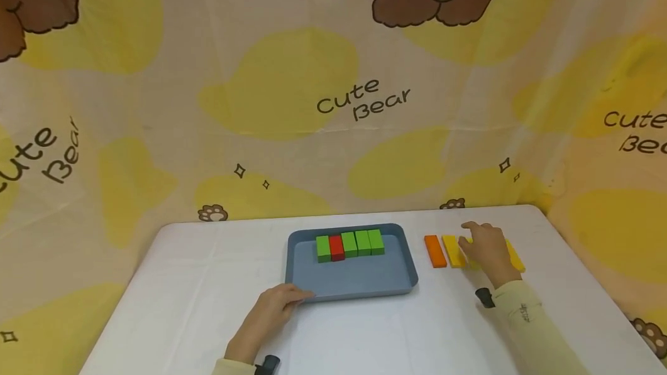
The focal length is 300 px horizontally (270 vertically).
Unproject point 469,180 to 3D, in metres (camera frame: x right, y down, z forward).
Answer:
(0.348, -0.019, 0.742)

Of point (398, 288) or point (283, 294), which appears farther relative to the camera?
point (398, 288)

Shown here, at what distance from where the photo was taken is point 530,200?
31.29 inches

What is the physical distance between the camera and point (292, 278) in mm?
653

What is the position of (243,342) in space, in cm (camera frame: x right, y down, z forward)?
(-14.2, 27.3, 47.2)

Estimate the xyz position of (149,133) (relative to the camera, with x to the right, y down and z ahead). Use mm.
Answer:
(-351, -115, 588)

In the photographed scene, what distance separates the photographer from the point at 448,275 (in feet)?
2.10

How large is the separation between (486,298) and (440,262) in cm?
14.0

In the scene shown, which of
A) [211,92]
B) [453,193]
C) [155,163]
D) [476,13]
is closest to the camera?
[476,13]

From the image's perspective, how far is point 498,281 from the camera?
0.49m

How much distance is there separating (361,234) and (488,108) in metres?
0.41

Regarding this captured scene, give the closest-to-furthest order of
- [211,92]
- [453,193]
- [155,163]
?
1. [211,92]
2. [155,163]
3. [453,193]

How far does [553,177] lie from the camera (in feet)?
2.38

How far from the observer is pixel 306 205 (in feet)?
2.61

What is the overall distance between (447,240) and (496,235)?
14.7 centimetres

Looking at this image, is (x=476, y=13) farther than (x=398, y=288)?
No

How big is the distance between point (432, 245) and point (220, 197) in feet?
1.75

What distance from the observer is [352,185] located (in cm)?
74.4

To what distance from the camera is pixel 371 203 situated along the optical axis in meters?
0.79

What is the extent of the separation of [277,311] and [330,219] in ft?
1.10

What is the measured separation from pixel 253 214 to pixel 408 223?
41.8 centimetres

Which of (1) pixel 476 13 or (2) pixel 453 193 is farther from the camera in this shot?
(2) pixel 453 193

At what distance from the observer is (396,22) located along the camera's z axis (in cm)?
48.8
